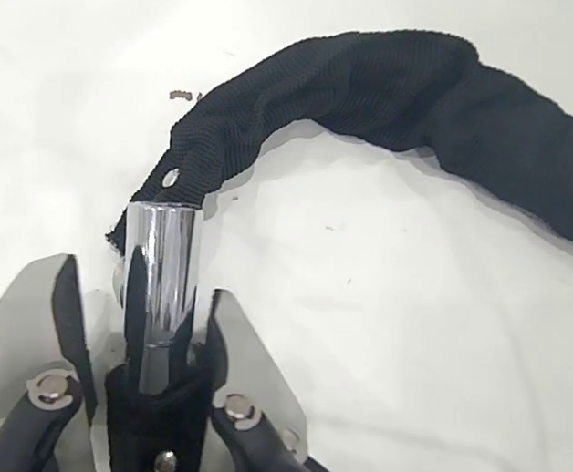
In this image, the depth of the lock seen at (162,269) is roughly 10.6 cm.
The distance from the camera to point (370,394) is 13.4 cm.
A straight line from point (370,394) to point (203,140) would be 8.8 cm long.
The distance from the camera to point (476,168) is 15.1 cm.
The camera is separated from point (146,27) by 16.6 cm.
The estimated depth of point (522,119) from the camera is 14.7 cm.
Measured in 3D, the distance from point (522,119) to the lock seen at (162,269) is 10.9 cm.
